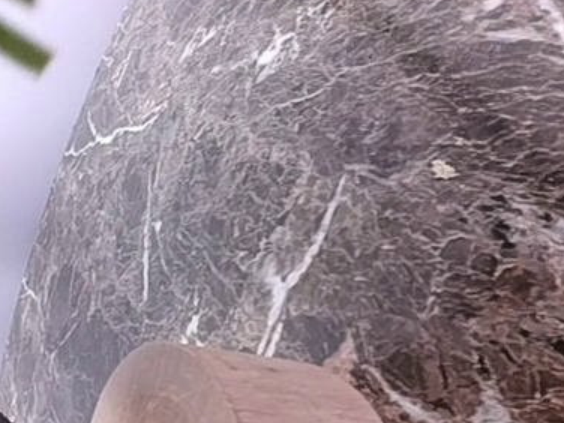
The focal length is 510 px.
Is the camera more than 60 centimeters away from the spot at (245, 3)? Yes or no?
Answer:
No.
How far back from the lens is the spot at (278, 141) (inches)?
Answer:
It's about 8.2 inches away.
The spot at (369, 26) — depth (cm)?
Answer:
That's 18.6 centimeters.
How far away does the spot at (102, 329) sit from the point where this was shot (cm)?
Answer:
About 30.5 centimeters from the camera.
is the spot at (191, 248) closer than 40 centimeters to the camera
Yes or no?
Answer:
Yes.
